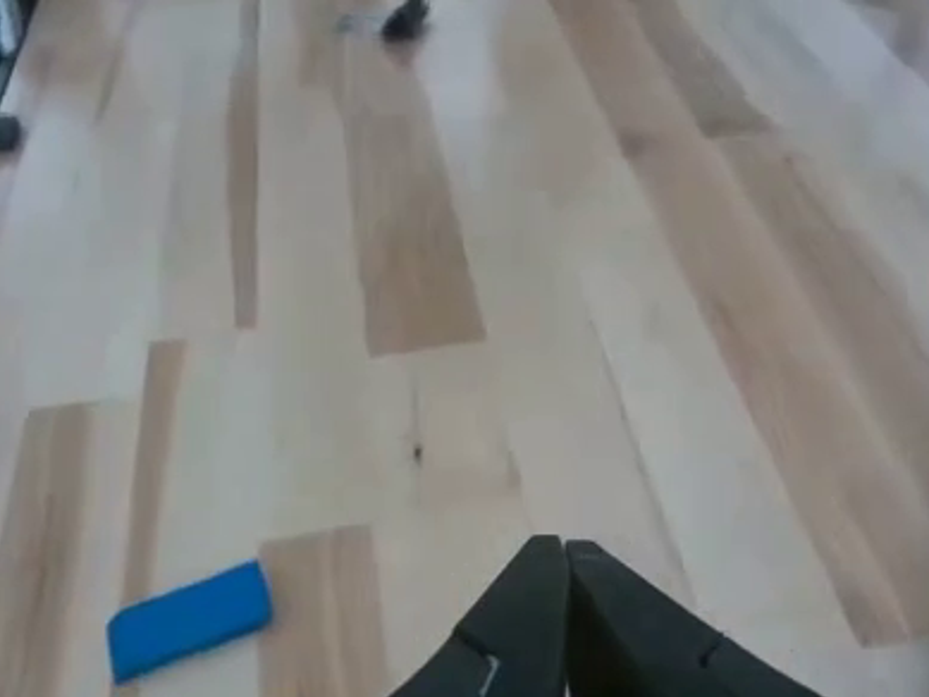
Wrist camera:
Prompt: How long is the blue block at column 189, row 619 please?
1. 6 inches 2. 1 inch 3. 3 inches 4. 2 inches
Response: 4

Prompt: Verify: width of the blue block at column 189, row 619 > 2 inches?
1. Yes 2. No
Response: 2

